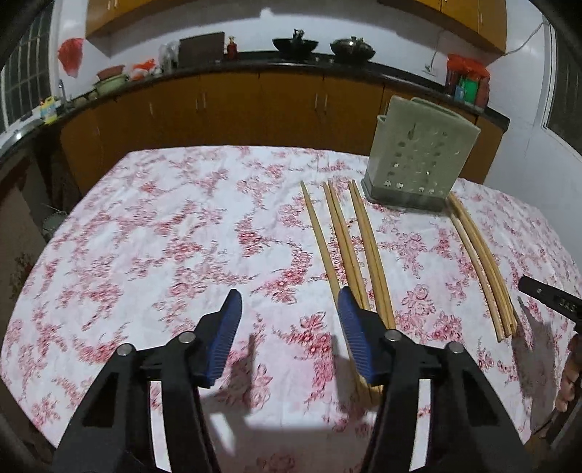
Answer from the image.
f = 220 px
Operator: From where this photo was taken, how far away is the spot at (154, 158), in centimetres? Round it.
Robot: 35cm
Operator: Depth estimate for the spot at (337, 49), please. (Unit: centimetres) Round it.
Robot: 110cm
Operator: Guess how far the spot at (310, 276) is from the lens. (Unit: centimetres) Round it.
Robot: 20cm
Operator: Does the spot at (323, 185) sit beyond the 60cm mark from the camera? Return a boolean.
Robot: false
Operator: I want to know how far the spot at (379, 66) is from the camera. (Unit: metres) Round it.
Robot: 1.35m
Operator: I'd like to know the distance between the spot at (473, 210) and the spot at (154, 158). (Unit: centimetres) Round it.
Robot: 60cm
